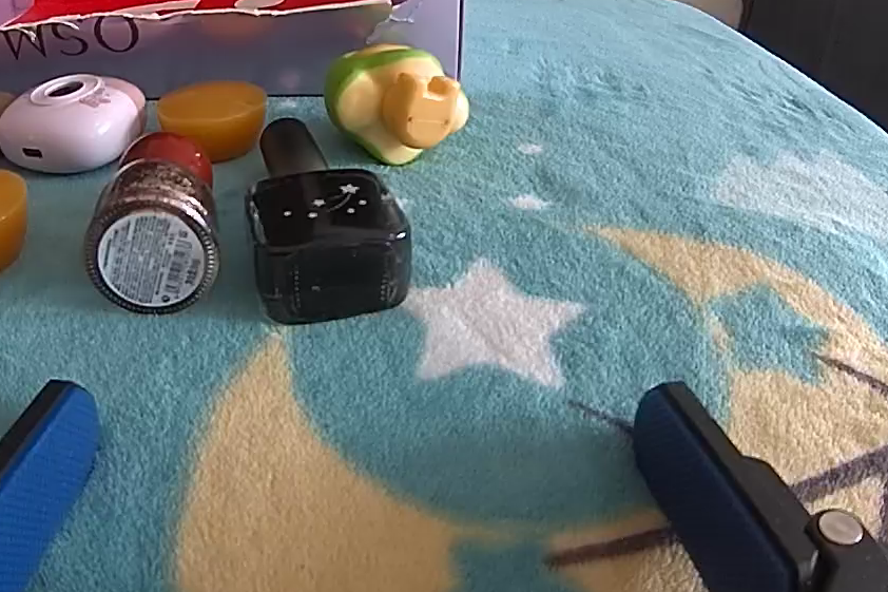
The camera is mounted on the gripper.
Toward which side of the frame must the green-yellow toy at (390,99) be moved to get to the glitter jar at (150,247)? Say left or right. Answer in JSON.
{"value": "left"}
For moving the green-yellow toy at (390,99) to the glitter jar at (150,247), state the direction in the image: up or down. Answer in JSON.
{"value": "down"}
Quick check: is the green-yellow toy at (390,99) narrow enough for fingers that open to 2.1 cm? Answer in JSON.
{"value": false}
